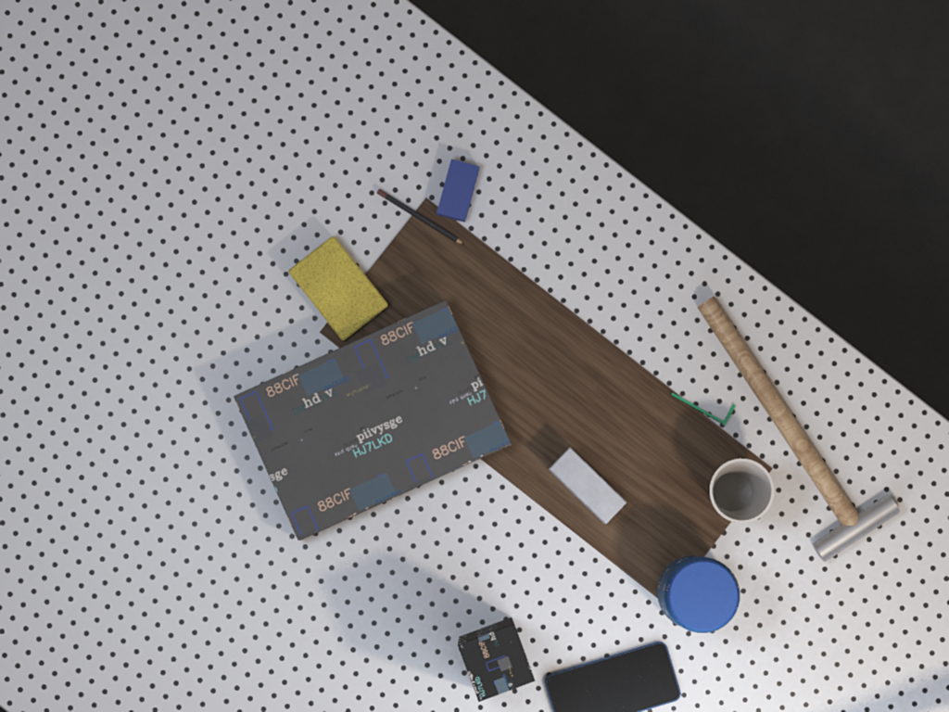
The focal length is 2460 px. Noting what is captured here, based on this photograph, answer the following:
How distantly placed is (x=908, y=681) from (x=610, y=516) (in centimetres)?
41.9

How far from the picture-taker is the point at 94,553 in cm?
299.6

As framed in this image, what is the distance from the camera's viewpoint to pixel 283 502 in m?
2.946

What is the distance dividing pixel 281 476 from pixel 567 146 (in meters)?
0.538

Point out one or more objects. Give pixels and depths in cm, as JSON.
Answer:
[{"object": "cup", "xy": [741, 490], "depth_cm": 299.3}, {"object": "block", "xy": [587, 486], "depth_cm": 294.3}]

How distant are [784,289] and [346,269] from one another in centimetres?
95.7

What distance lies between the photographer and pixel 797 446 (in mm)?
2978

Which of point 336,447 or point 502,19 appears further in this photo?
point 502,19

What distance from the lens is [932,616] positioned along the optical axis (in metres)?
2.988

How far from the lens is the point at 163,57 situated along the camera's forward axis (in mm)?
3036

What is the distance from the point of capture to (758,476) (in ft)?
9.598

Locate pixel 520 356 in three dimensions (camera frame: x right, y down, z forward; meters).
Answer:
(0.056, 0.001, 3.008)

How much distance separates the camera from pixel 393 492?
294.7 cm

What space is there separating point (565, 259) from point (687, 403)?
9.10 inches

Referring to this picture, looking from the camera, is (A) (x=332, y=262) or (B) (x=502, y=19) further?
(B) (x=502, y=19)

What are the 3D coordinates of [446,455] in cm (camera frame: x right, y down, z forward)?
(-3.4, 11.9, 294.9)

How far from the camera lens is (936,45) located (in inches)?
147.09
